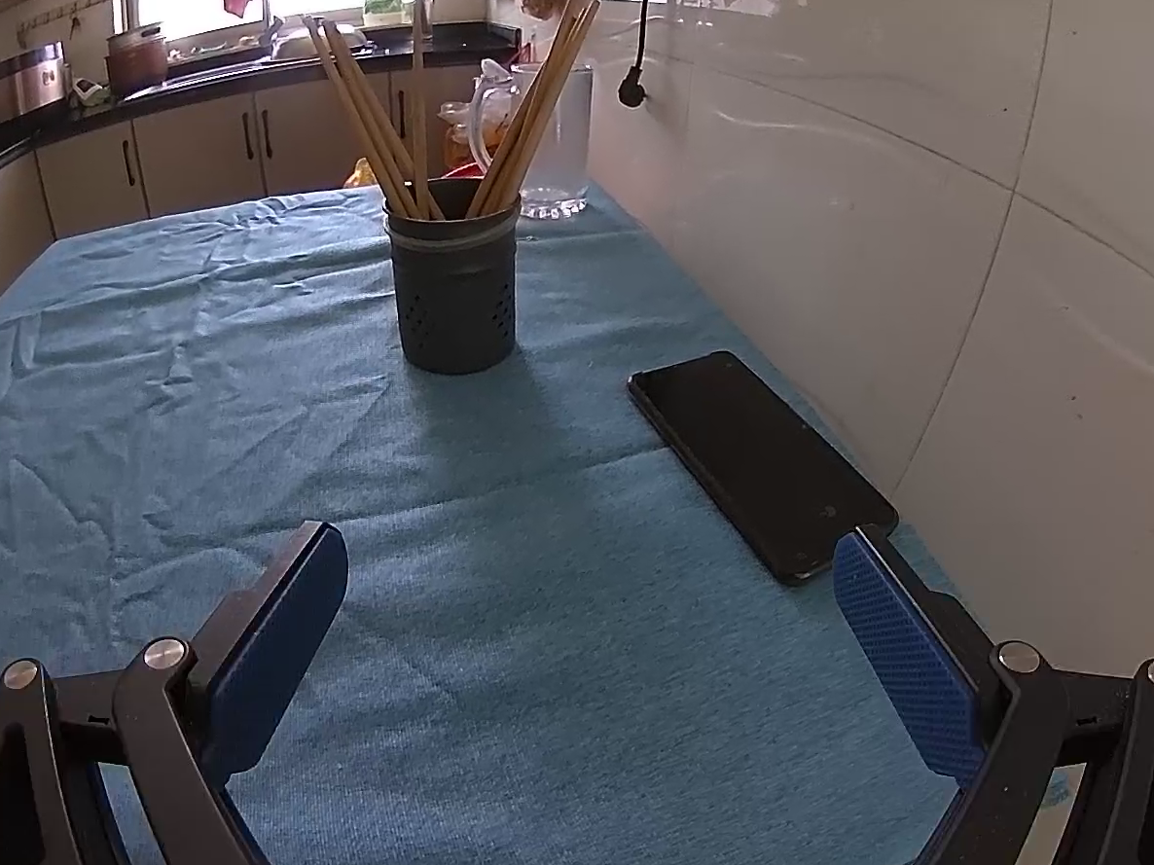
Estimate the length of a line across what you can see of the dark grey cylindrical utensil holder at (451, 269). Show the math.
True size: about 7.0 cm
Edge pixels: (394, 276), (514, 276)
Apparent size = 514 - 394 = 120 px
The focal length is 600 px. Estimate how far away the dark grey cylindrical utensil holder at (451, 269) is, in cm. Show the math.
Depth = focal length * true size / apparent size = 600 * 7.0 / 120 = 35.0 cm
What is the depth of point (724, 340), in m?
0.41
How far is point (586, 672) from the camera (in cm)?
20.4
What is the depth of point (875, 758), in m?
0.17
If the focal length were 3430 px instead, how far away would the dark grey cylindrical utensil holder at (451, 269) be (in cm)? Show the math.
Depth = focal length * true size / apparent size = 3430 * 7.0 / 120 = 200.1 cm
